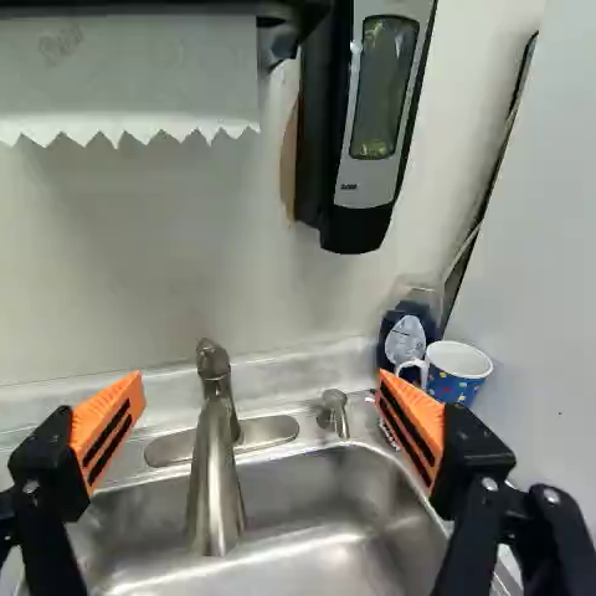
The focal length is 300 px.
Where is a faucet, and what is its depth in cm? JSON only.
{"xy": [216, 515], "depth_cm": 23.5}
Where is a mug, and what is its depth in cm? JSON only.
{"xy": [453, 369], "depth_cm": 44.2}
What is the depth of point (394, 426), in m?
0.16
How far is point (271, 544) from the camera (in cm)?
52.9
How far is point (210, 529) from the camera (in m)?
0.23
